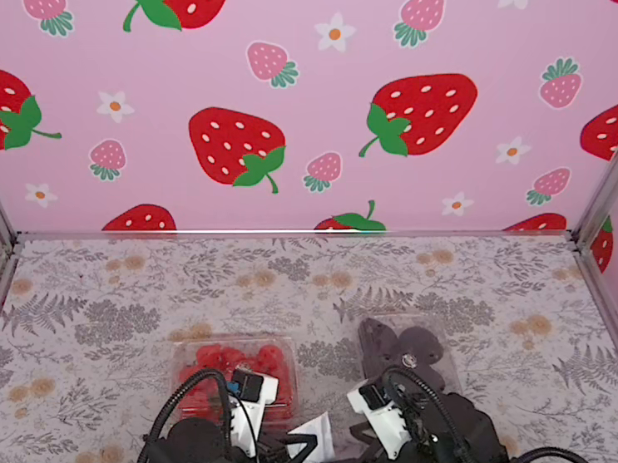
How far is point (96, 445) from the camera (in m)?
0.951
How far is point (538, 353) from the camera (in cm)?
106.3
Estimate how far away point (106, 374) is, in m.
1.033
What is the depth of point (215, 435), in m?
0.611
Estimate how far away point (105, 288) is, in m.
1.157
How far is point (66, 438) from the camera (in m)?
0.959
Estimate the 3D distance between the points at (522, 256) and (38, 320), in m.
0.942
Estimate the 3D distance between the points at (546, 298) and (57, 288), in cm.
92.4
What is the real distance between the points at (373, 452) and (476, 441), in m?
0.144
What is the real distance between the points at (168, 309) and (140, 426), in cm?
23.7
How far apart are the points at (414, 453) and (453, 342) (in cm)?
41.7
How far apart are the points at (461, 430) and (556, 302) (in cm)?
64.5
